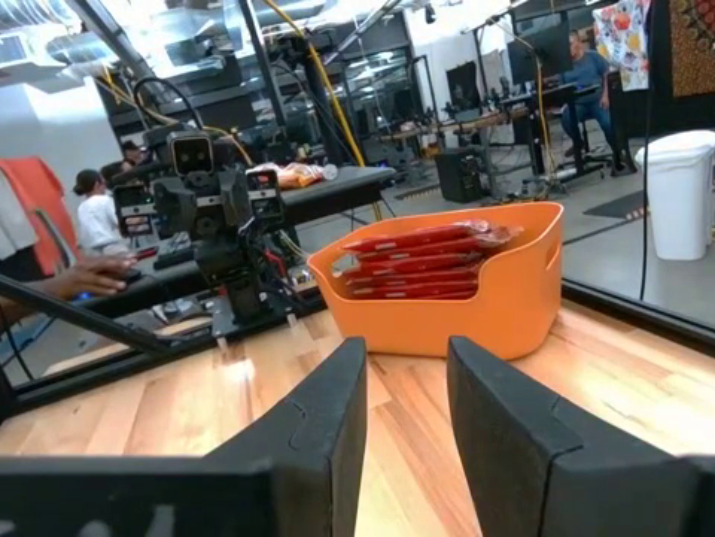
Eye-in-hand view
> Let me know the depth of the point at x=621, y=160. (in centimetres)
roughly 470.0 cm
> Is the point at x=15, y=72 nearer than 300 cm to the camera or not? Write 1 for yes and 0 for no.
0
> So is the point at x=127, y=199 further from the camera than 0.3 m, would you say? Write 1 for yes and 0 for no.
1
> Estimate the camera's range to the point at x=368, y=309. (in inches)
roughly 20.8 in
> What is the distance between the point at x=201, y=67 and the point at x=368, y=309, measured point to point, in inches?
roughly 200.5 in
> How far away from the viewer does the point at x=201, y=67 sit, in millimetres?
roughly 4903 mm
